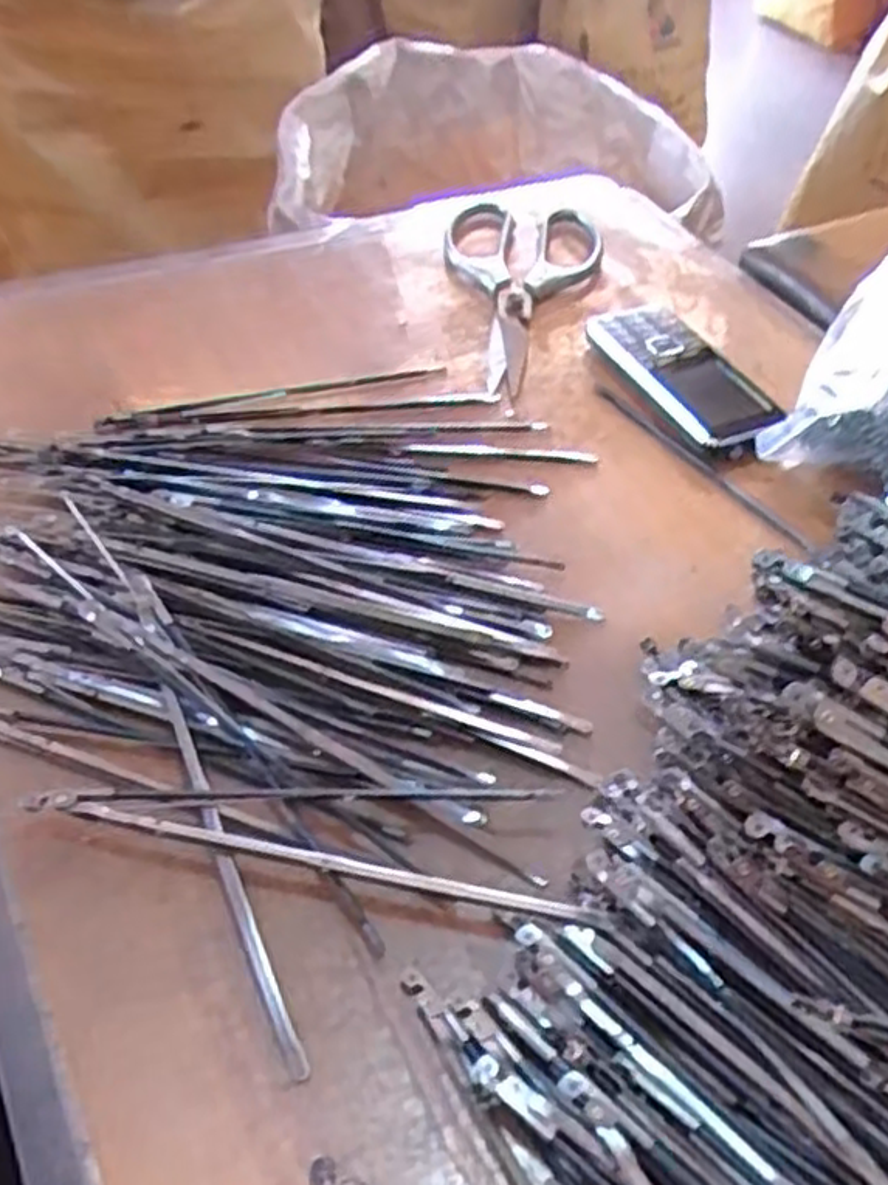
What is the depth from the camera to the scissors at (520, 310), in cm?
56.8
